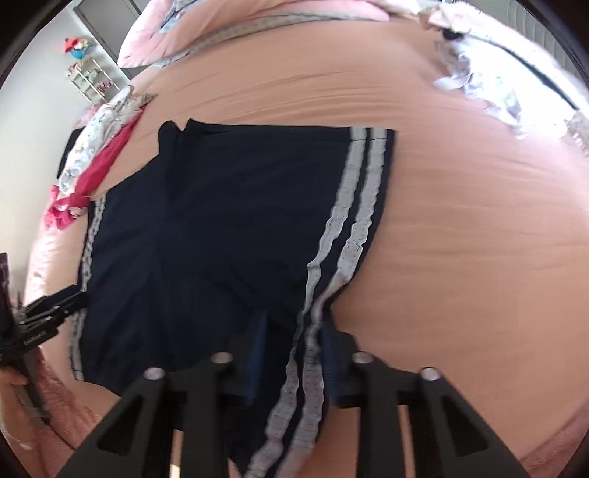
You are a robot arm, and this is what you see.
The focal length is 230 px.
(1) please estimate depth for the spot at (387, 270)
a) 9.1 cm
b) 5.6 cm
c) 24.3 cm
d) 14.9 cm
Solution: d
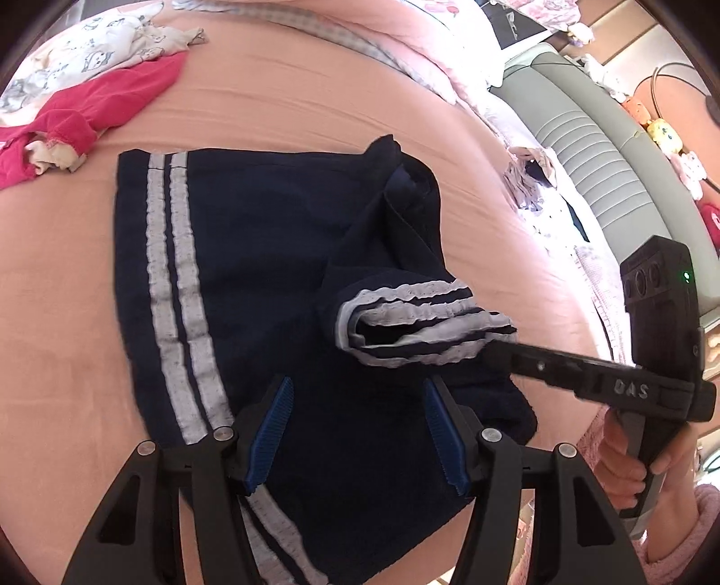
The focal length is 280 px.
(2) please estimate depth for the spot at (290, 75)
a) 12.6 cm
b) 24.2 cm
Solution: b
